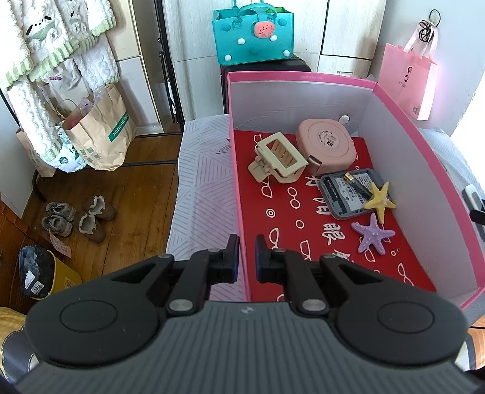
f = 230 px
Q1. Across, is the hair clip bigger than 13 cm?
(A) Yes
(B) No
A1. (B)

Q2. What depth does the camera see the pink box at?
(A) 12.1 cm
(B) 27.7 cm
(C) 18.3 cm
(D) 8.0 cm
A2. (C)

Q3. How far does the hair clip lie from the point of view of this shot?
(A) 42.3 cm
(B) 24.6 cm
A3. (B)

